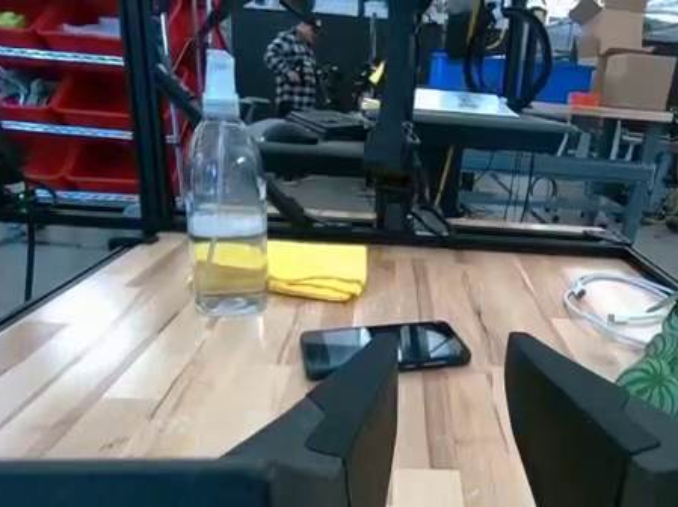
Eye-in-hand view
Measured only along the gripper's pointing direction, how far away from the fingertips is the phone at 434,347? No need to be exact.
0.31 m.
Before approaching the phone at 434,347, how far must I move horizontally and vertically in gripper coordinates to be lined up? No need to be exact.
0.01 m to the right, then 0.17 m down.
